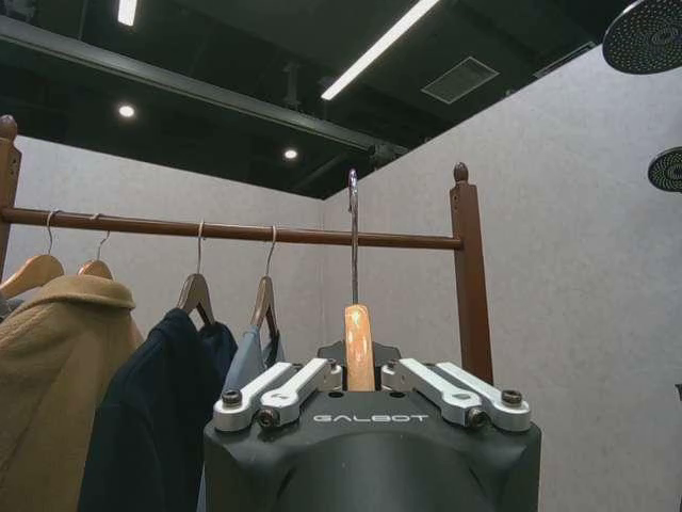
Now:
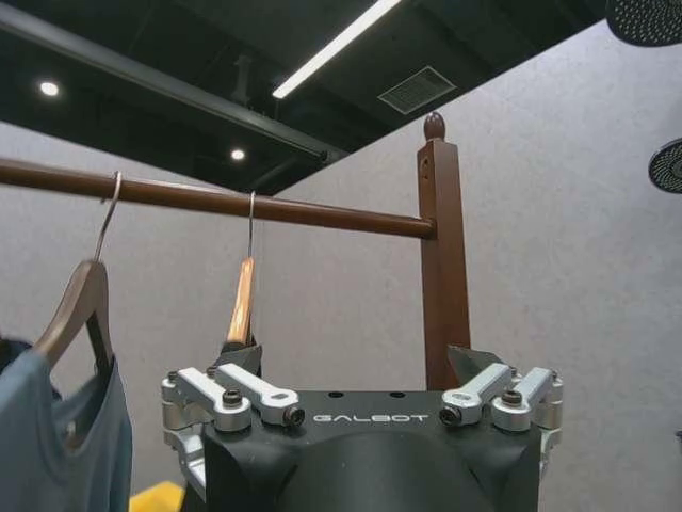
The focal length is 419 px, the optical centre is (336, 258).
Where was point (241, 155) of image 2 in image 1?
[293, 154]
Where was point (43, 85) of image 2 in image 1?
[121, 109]
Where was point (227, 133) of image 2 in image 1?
[280, 136]
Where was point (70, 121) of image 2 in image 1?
[142, 136]
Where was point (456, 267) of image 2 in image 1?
[477, 268]
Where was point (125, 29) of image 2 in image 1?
[186, 51]
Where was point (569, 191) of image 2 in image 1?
[592, 187]
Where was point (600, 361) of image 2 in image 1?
[621, 331]
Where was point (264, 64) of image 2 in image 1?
[312, 69]
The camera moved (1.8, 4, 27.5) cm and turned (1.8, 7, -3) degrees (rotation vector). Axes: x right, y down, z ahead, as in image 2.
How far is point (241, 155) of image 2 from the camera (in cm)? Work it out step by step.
Match in image 1: (293, 154)
Lens distortion: small
Without the rotation = (293, 154) rotated by (-1.8, -7, 3) degrees = (246, 163)
Disparity in y = 163 − 155 = 8 px, too small to triangulate
Depth ≈ 526.1 cm
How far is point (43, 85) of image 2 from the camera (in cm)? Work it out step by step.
Match in image 1: (121, 109)
Lens distortion: small
Without the rotation = (121, 109) rotated by (-1.8, -7, 3) degrees = (63, 100)
Disparity in x = 63 − 43 = 20 px
Pixels from centre = 63 − 336 = -273 px
Depth = (focal length × move right − pixels from centre × move ahead) ÷ disparity = (419 × 1.8 − (-273) × 27.5) ÷ 20 = (754.2 − (-7507.5)) ÷ 20 = 8261.7 ÷ 20 = 413.1 cm
